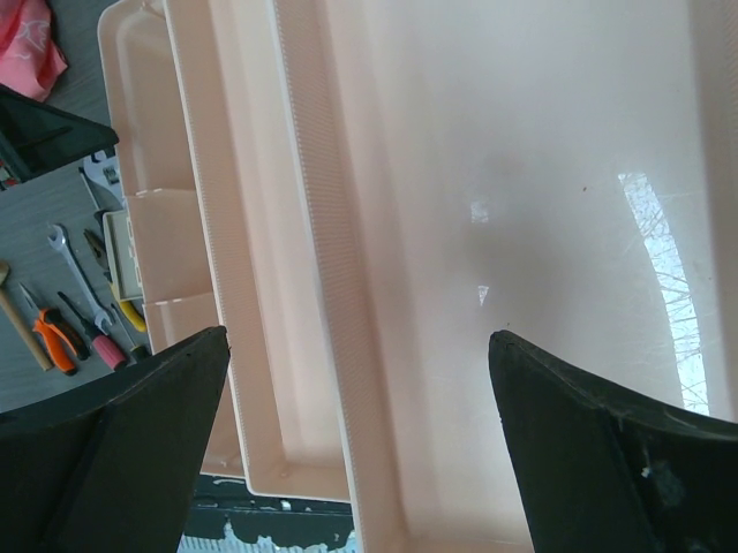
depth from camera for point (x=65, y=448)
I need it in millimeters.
69 millimeters
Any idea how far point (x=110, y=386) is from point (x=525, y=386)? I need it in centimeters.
9.6 centimeters
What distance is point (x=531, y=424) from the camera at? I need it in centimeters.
11.1 centimeters
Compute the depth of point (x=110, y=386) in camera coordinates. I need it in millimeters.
92 millimeters
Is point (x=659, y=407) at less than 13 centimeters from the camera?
yes
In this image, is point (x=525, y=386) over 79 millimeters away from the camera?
yes
